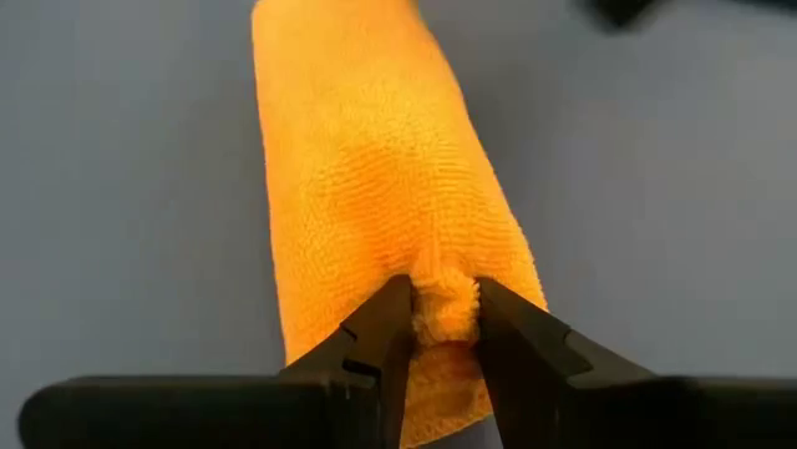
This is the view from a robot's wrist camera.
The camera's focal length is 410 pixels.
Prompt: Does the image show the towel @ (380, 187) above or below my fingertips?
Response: The towel @ (380, 187) appears above the fingertips in the image.

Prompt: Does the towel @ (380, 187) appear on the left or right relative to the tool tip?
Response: Left for the towel @ (380, 187).

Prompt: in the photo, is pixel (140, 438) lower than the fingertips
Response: Yes.

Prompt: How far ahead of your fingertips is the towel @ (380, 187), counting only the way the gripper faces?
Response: Around 19 mm forward.

